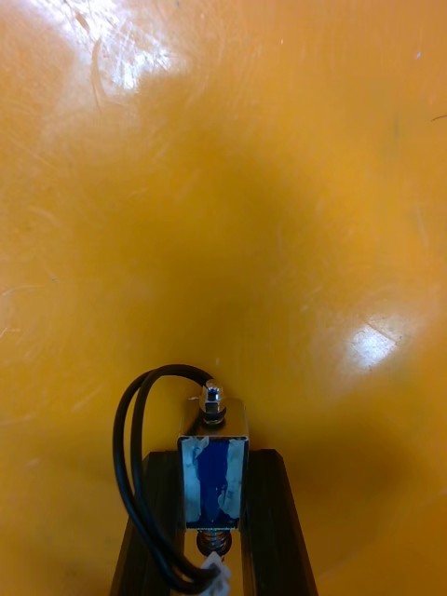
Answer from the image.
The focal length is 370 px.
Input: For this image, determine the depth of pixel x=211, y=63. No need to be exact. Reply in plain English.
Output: The scene depth at pixel x=211, y=63 is 0.07 m.
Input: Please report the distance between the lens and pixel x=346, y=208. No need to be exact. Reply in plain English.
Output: The z-distance from the camera to pixel x=346, y=208 is 0.08 m.
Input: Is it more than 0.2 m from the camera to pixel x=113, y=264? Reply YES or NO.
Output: NO
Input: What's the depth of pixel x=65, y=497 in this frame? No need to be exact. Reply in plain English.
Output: The camera sees pixel x=65, y=497 at a depth of 0.10 m.
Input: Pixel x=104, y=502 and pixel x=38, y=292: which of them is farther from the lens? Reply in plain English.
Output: From the camera's viewpoint, the farther of pixel x=104, y=502 and pixel x=38, y=292 is pixel x=104, y=502.
